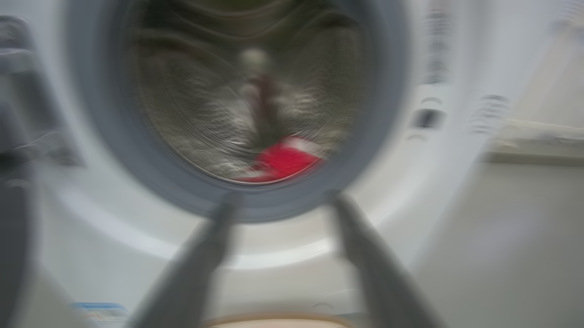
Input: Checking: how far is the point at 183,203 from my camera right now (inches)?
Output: about 11.2 inches
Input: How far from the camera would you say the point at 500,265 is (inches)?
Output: about 27.8 inches
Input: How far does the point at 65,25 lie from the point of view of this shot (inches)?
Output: about 6.5 inches
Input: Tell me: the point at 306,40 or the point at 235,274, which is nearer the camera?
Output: the point at 235,274
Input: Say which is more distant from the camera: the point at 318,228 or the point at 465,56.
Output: the point at 318,228
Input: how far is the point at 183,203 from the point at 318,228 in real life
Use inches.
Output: about 7.6 inches
